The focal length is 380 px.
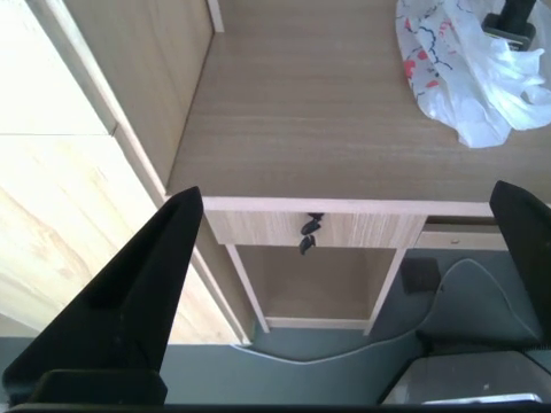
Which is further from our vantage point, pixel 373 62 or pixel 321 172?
pixel 373 62

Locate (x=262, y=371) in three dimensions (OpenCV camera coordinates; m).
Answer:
(-0.032, 0.429, 0.982)

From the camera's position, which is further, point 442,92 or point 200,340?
point 200,340

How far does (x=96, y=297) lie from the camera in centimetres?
8.7

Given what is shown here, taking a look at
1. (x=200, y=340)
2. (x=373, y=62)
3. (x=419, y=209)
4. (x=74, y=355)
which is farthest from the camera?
(x=200, y=340)

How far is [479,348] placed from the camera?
37.88 inches

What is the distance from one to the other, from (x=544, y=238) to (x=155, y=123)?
390 millimetres

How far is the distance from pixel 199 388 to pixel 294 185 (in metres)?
0.758

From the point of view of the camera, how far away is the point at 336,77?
54.3cm

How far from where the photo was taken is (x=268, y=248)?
103.8cm

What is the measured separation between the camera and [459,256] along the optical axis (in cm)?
111.1

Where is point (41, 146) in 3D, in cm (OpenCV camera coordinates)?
(-20.9, -5.4, 36.2)

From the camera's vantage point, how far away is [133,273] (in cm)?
9.4

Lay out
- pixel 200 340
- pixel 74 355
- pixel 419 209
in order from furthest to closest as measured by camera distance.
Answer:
pixel 200 340 > pixel 419 209 > pixel 74 355

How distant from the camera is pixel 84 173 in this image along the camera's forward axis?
39.3 cm

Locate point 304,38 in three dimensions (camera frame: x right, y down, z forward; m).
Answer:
(0.048, -0.266, 0.602)

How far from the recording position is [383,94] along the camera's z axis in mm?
517

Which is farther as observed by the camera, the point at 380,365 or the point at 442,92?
the point at 380,365

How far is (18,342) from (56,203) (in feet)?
3.221

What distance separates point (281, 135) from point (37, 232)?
0.330 meters

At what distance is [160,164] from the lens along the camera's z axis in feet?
1.412

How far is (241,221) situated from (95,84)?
24.0cm

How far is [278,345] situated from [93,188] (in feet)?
2.435
